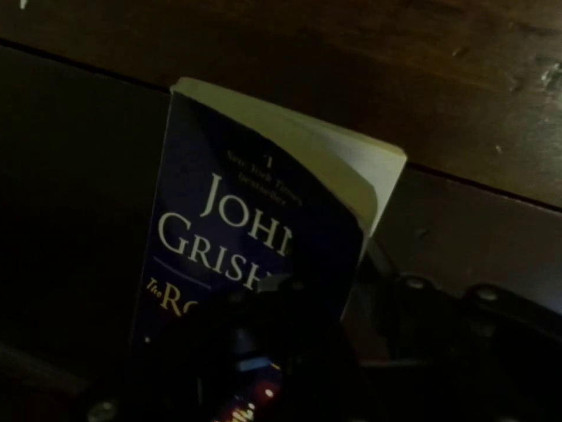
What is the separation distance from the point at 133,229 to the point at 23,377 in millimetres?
174

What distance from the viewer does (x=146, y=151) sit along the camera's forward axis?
0.743 ft

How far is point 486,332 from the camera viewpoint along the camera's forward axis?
118mm

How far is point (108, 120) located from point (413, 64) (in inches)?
6.04

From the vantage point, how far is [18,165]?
0.824 ft

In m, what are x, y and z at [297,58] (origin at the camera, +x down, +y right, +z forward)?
(-0.068, 0.007, 0.192)

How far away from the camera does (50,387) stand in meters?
0.313

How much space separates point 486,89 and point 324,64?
6.7 centimetres

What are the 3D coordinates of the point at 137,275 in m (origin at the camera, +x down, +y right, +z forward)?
(0.040, -0.089, 0.262)

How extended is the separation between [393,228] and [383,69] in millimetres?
74

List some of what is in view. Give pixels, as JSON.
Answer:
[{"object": "book", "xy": [209, 234]}]

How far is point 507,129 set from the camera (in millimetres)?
183

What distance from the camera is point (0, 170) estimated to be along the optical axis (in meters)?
0.256

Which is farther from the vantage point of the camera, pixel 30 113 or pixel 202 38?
pixel 30 113

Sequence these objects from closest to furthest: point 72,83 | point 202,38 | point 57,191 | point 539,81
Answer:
point 539,81, point 202,38, point 72,83, point 57,191

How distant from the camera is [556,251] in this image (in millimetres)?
198

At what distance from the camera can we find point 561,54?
170mm

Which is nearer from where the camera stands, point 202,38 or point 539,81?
point 539,81
